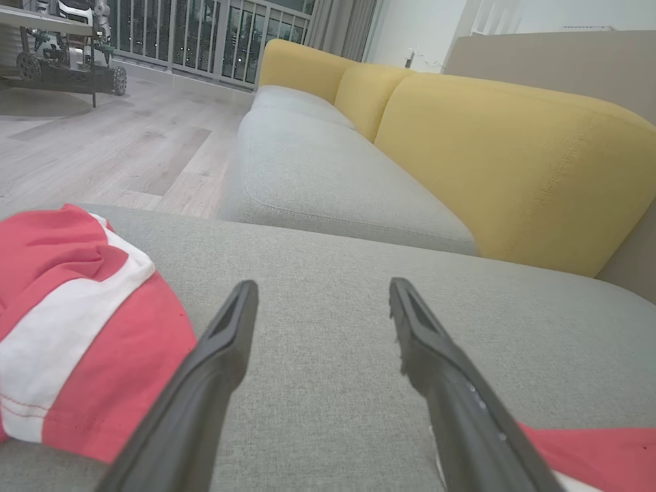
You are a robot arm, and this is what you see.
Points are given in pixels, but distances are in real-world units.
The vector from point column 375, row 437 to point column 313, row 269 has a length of 19.0 centimeters.
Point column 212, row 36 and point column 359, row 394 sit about 403.0 centimeters from each other.
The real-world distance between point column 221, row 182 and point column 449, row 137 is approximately 98.7 centimeters.
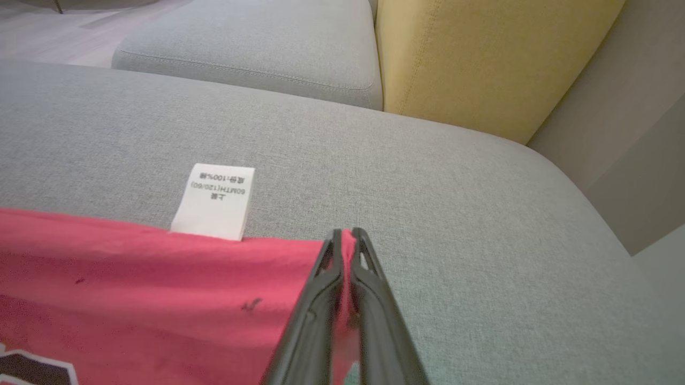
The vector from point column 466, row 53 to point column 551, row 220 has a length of 30.9 centimeters.
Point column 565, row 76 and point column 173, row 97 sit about 61.1 centimeters from each other.
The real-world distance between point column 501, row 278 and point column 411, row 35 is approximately 45.5 centimeters.
